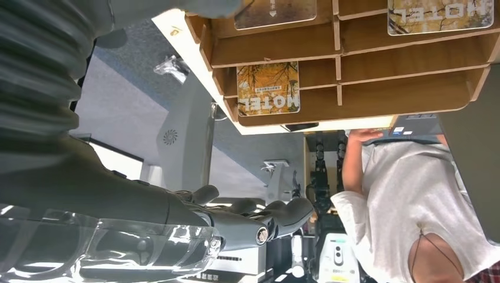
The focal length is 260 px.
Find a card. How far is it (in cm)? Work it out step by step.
Position in the image: (267, 82)
Edge pixels: (237, 91), (299, 87)
Size in pixels = sqrt((299 - 237)^2 + (91 - 87)^2) = 62 px
True size: about 5.4 cm
Depth = focal length * true size / size in pixels = 260 * 5.4 / 62 = 22.6 cm
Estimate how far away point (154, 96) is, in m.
1.943
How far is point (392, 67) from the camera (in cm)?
19.7
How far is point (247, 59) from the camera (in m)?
0.208
